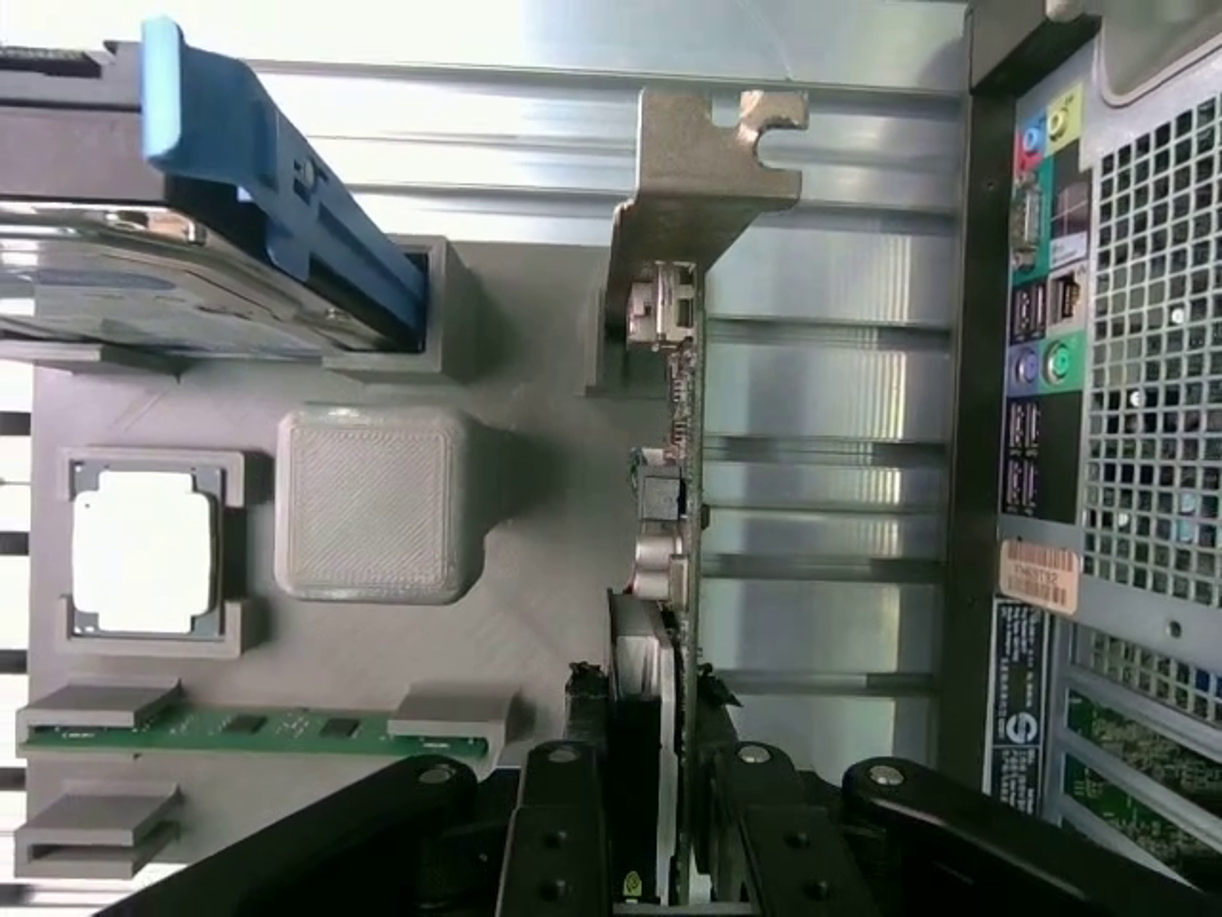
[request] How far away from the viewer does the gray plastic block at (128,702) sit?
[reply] 228 mm
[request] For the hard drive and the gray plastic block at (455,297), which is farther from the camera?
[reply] the gray plastic block
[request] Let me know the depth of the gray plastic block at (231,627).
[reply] 233 mm
